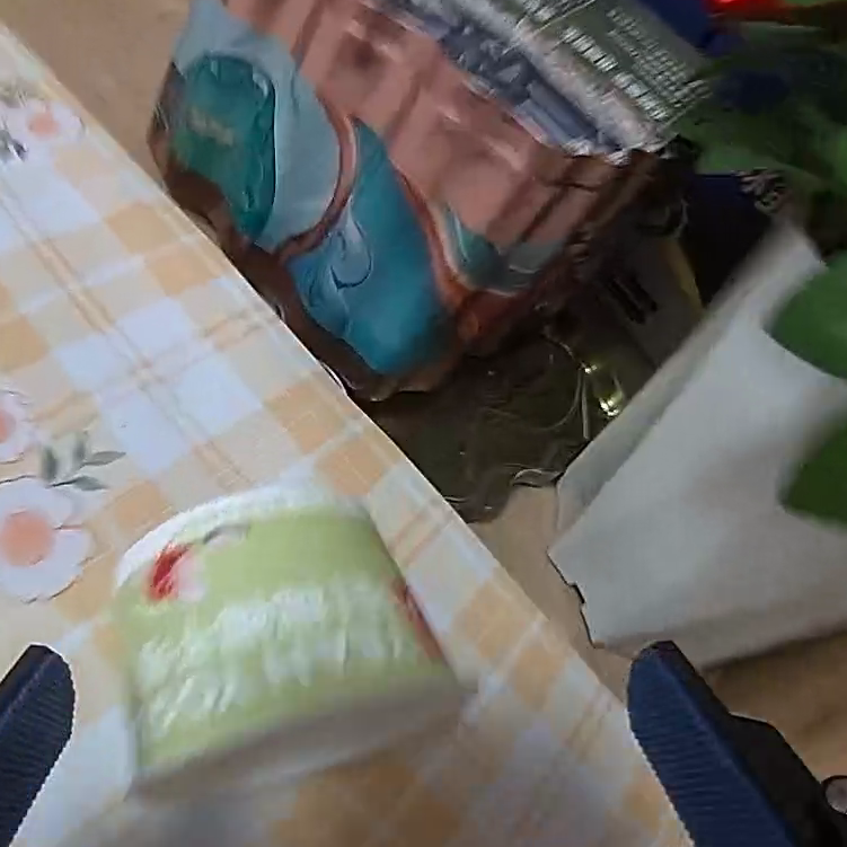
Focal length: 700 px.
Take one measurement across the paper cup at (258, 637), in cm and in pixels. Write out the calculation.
Actual size ≈ 6.5 cm
Edge pixels: (127, 670), (413, 599)
Apparent size = √((413 − 127)² + (670 − 599)²) = 295 px
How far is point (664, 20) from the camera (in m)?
0.34
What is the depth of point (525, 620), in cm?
26.4
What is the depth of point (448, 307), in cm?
25.7
